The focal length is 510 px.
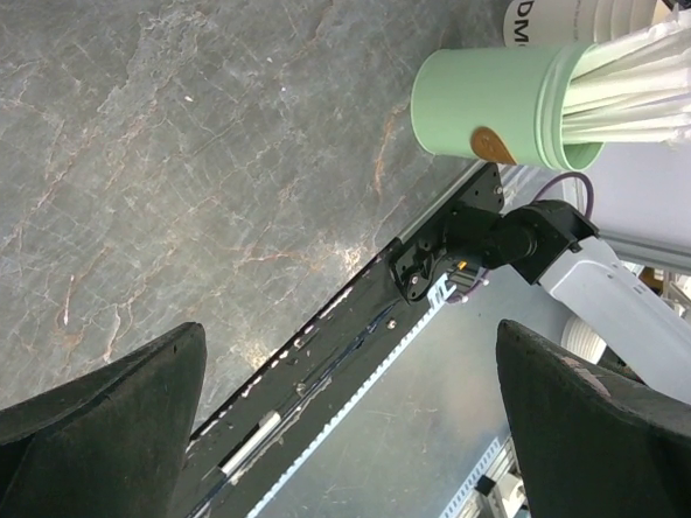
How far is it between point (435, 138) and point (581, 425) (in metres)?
0.437

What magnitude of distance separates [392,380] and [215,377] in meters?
0.236

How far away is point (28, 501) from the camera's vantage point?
68mm

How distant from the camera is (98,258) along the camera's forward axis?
1.100 ft

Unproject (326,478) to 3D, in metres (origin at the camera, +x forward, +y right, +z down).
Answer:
(0.551, -0.021, 0.242)

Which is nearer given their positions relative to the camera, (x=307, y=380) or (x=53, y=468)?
(x=53, y=468)

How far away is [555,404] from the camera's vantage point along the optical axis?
0.334 ft

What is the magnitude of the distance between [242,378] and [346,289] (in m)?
0.133

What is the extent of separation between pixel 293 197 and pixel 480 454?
1.912 ft

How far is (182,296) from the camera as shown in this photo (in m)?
0.384

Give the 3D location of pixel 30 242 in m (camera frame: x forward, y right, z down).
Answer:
(0.307, -0.190, -0.010)

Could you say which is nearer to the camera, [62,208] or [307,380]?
[62,208]

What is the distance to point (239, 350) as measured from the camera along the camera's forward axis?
1.420 ft

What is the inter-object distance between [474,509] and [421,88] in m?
0.692

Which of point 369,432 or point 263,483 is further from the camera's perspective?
point 369,432

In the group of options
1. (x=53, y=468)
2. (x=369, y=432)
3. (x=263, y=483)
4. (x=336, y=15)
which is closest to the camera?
(x=53, y=468)

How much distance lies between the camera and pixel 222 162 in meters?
0.378

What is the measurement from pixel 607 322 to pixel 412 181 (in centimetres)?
23.1

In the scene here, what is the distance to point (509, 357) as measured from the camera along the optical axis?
0.132 m

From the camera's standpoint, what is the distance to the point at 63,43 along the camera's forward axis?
29.3 centimetres

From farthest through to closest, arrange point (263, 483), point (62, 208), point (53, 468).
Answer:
point (263, 483) → point (62, 208) → point (53, 468)

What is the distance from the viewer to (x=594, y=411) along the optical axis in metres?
0.085

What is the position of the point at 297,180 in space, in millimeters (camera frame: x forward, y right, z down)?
(429, -41, -67)
